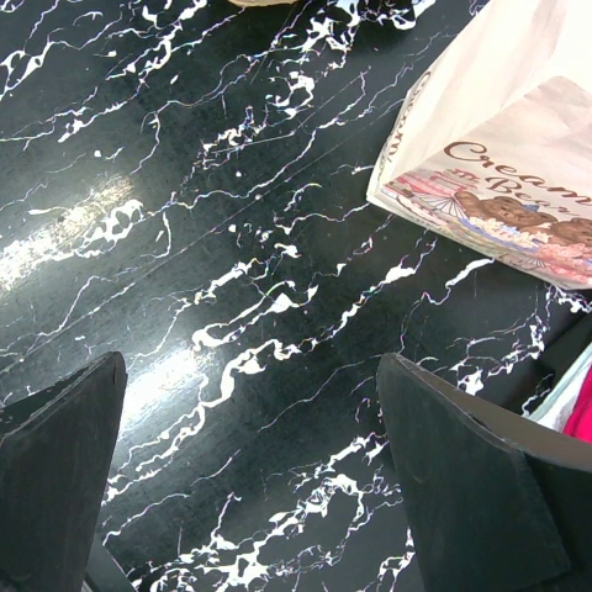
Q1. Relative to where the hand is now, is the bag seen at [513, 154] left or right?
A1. right

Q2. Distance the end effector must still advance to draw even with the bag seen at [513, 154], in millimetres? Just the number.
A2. 132

